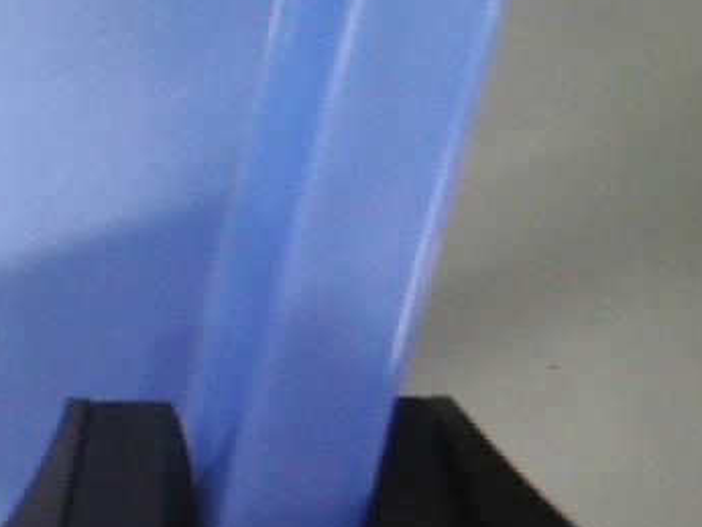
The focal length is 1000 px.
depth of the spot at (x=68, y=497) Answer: approximately 9.1 centimeters
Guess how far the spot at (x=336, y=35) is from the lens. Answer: approximately 11.2 centimeters
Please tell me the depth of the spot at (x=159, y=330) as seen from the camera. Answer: approximately 17.8 centimeters
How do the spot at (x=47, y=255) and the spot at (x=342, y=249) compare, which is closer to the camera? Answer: the spot at (x=342, y=249)
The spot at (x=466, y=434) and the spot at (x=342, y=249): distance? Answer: approximately 2.3 centimeters
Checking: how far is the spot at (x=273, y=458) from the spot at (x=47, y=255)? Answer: approximately 9.0 centimeters
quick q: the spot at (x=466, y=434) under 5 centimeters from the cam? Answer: nope
